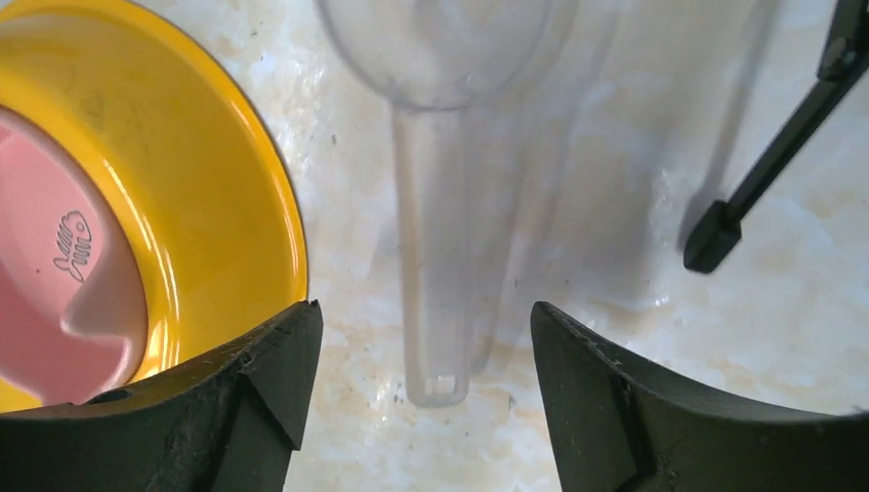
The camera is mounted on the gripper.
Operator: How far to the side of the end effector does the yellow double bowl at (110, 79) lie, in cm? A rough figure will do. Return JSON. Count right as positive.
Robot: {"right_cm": -11}
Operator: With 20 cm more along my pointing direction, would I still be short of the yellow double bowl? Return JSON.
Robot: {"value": false}
